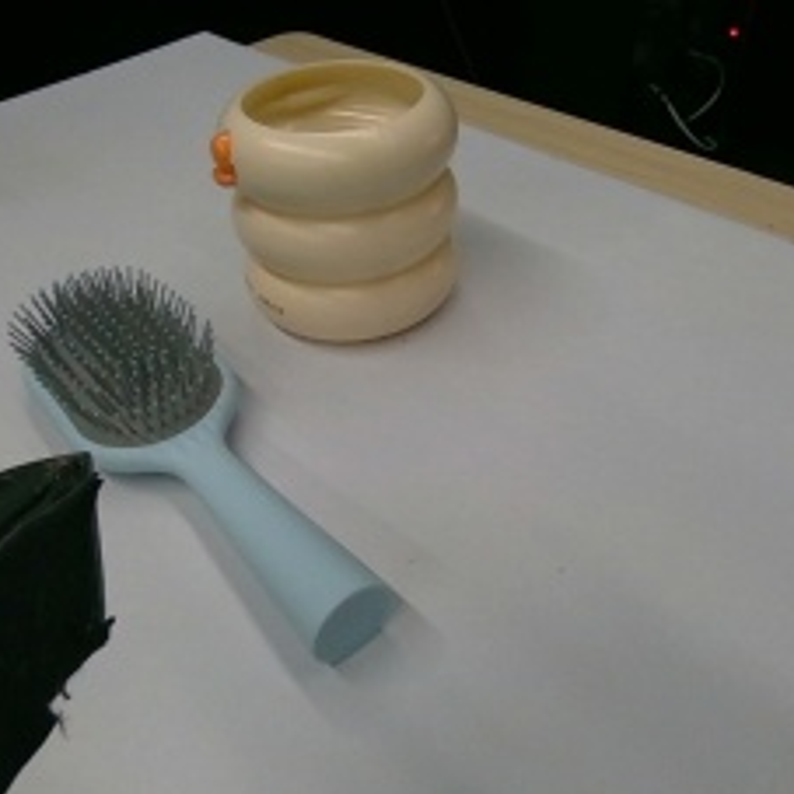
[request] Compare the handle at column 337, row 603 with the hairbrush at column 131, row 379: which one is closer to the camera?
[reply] the handle
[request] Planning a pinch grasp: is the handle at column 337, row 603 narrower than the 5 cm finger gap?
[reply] yes
